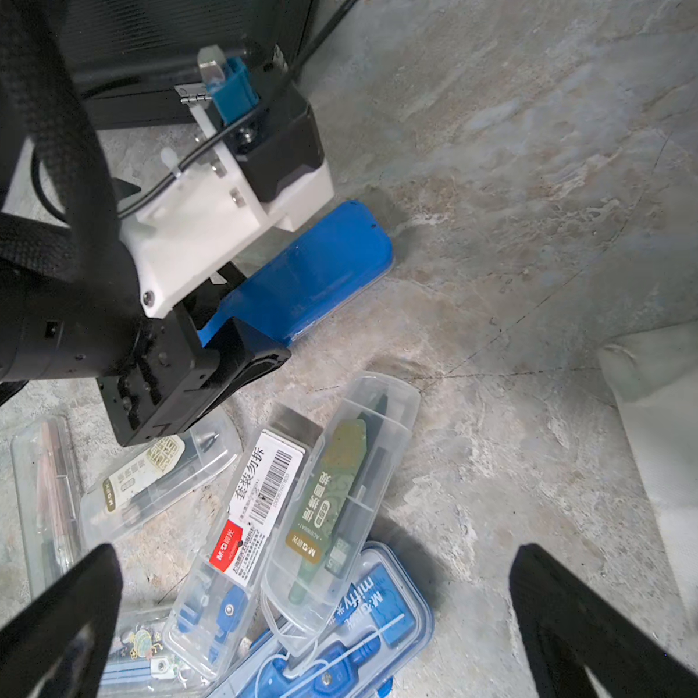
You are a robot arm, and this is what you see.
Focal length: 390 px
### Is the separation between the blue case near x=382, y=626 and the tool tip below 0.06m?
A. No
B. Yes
A

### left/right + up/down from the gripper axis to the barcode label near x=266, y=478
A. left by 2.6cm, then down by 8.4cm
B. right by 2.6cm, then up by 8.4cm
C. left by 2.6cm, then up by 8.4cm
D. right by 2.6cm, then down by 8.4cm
A

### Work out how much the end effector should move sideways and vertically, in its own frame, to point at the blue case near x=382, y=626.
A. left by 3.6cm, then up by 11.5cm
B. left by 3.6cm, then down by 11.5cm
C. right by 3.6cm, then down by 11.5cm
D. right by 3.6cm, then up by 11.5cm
C

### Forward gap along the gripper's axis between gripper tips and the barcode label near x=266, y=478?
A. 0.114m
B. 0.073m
A

